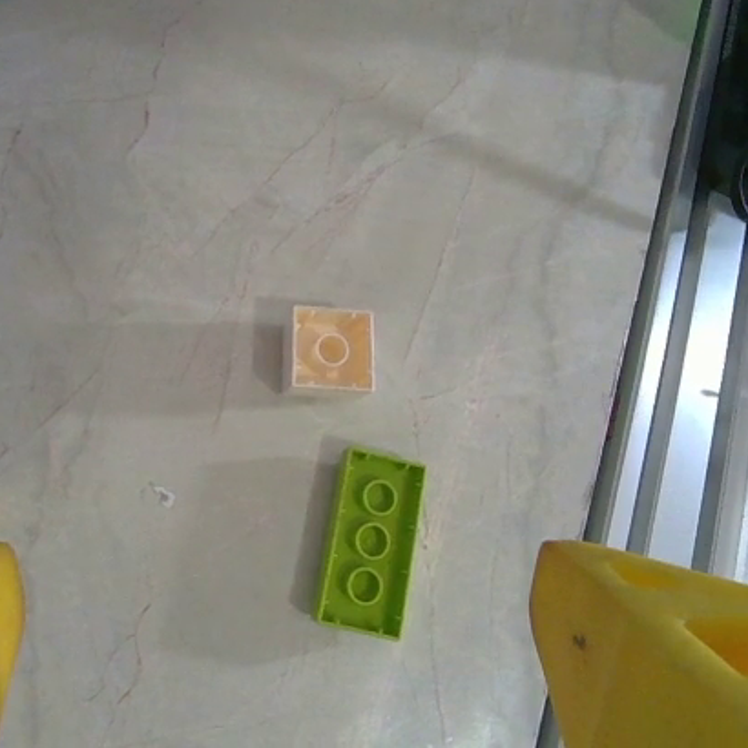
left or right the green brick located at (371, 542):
Right
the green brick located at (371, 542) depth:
26.5 centimetres
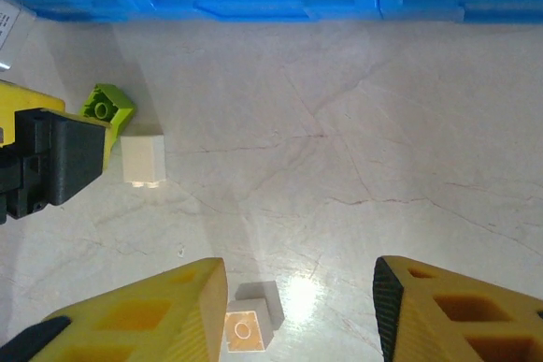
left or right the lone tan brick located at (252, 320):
Left
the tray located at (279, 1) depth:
21.0 centimetres
